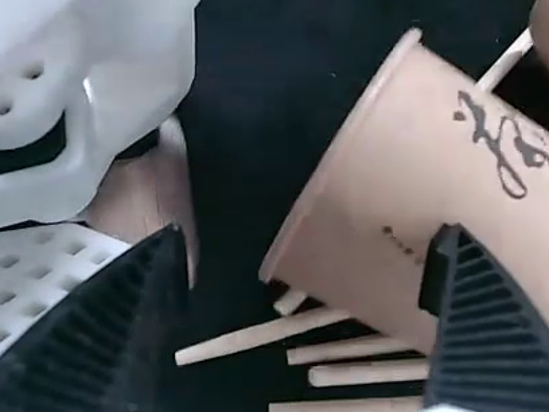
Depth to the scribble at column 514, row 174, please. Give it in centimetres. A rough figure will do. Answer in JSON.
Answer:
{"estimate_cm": 14}
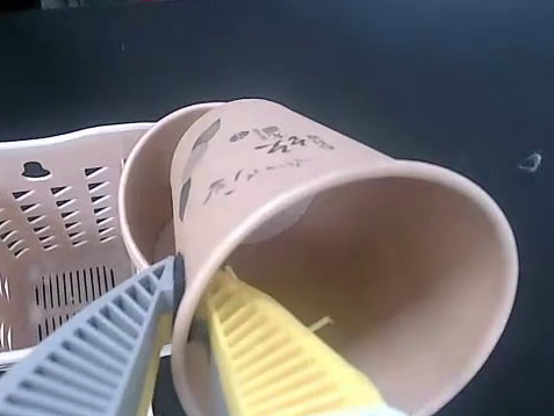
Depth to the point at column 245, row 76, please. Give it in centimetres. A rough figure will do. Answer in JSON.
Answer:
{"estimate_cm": 46}
